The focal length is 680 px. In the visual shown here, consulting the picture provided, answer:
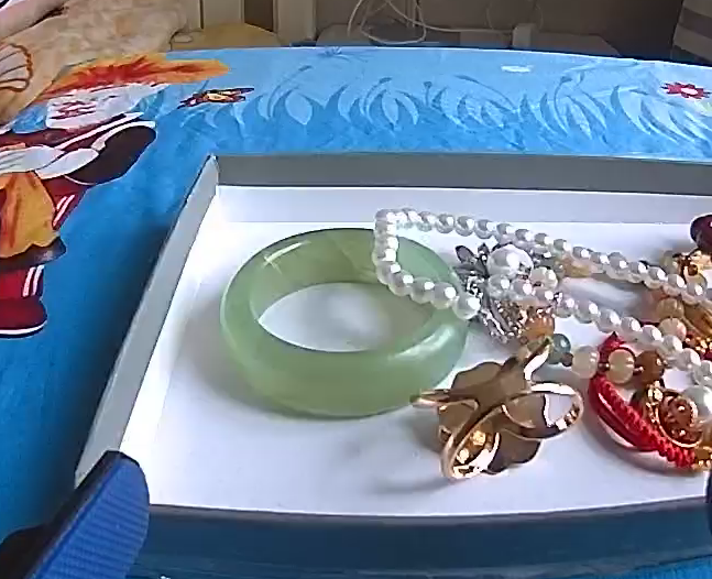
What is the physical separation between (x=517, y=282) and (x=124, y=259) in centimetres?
15.7

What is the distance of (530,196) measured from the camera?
276 millimetres

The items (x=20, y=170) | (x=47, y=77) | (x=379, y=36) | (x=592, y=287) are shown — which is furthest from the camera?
(x=379, y=36)

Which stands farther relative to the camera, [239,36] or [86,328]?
[239,36]

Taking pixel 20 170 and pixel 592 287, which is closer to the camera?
pixel 592 287

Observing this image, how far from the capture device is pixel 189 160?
0.341 meters

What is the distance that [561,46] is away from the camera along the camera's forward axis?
1.037 m

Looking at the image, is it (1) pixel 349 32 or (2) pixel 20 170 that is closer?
(2) pixel 20 170

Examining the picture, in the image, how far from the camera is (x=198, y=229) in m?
0.248

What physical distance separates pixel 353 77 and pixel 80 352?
11.43 inches

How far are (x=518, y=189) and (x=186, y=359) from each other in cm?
15.1

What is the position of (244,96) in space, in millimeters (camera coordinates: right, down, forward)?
(-72, -122, 417)

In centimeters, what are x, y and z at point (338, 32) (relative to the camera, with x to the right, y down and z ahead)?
(-3.6, -44.0, 111.2)

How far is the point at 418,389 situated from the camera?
191 millimetres

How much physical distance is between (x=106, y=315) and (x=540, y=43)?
989 mm

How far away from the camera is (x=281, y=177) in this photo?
0.276 metres

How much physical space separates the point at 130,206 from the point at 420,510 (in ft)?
0.669

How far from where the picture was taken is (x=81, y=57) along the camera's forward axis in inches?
32.52

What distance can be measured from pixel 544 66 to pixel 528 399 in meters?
0.363

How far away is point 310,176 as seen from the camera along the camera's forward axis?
0.903ft

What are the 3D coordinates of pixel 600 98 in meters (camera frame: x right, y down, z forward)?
(0.162, -0.128, 0.422)

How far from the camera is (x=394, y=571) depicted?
0.471 ft

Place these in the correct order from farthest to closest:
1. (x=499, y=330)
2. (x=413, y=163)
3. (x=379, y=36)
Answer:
1. (x=379, y=36)
2. (x=413, y=163)
3. (x=499, y=330)
